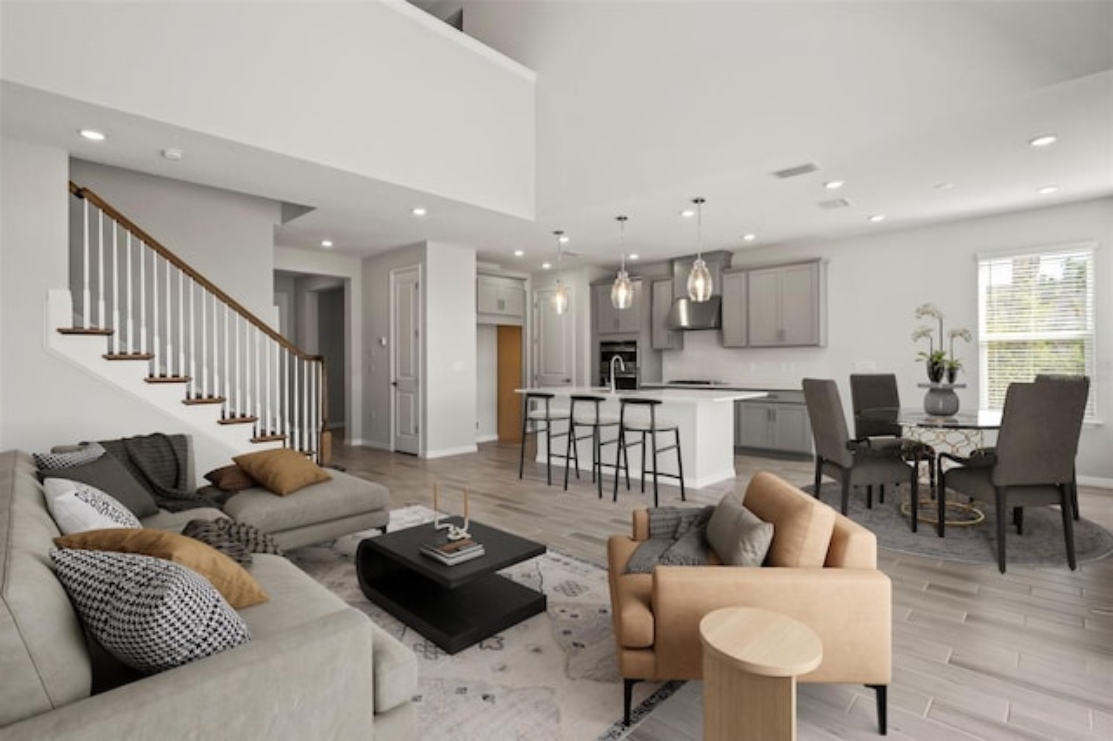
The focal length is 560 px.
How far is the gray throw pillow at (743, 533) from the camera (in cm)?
202.3
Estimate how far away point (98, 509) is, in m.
2.08
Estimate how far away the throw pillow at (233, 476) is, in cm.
354.3
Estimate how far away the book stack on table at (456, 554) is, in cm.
254.5
